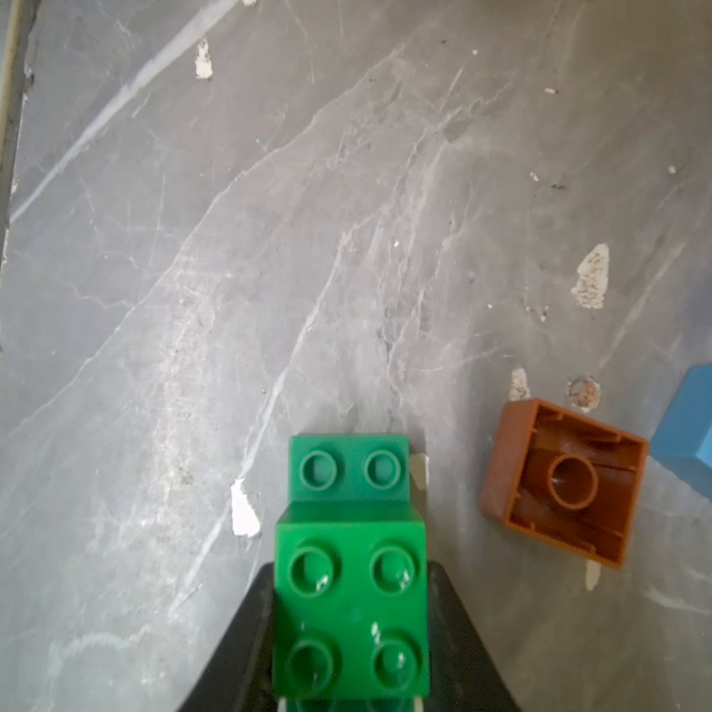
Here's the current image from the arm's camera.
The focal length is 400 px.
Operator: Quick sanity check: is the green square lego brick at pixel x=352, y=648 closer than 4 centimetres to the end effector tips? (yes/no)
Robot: Yes.
